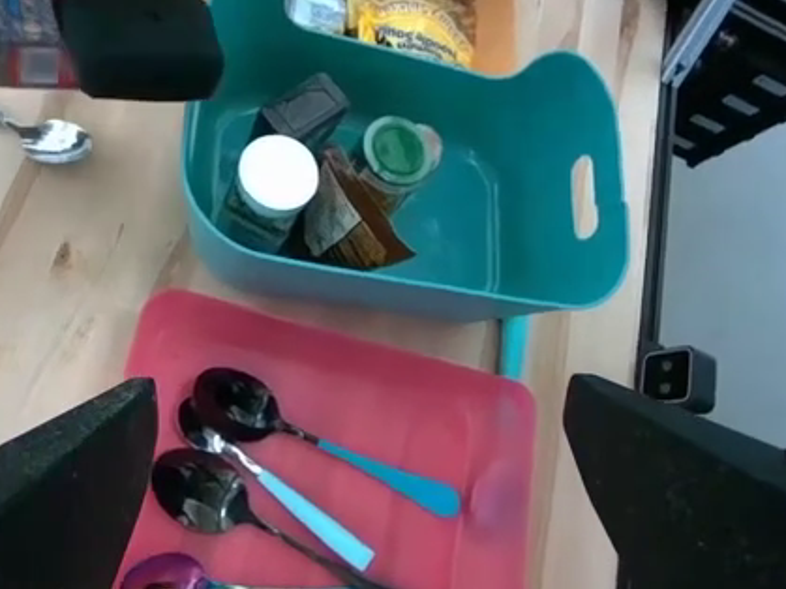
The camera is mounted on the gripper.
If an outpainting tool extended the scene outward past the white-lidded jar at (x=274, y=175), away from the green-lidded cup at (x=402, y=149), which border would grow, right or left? left
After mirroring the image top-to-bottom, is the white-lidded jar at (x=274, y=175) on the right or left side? left
